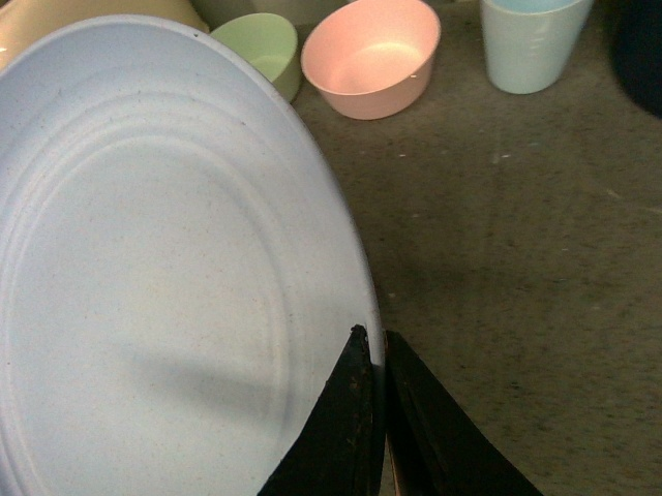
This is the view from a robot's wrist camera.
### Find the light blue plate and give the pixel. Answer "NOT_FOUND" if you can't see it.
(x=155, y=269)

